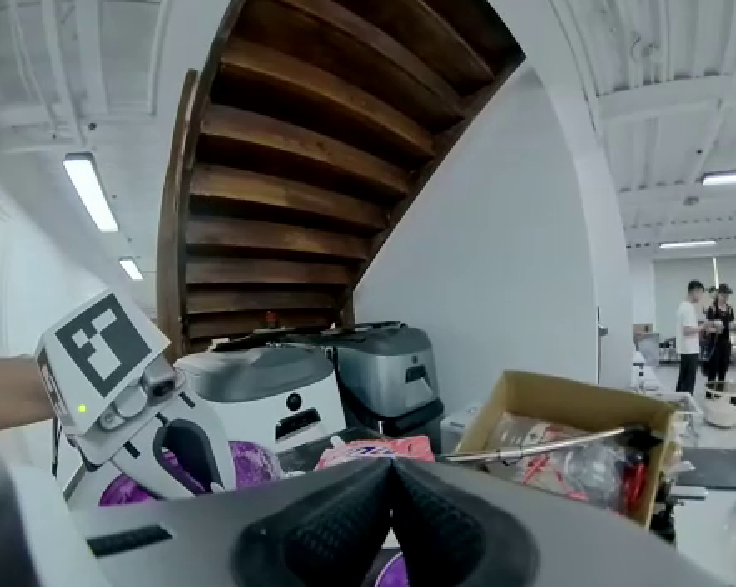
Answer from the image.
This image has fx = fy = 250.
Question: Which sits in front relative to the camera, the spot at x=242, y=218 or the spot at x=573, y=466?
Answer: the spot at x=573, y=466

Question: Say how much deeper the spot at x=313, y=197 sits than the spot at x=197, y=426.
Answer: 1214 millimeters

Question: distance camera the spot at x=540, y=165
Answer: 1043 millimeters

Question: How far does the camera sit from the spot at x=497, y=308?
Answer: 1196 millimeters

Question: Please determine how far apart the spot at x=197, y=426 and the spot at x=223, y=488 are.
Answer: 55 millimeters

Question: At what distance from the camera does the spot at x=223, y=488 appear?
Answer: 153 millimeters

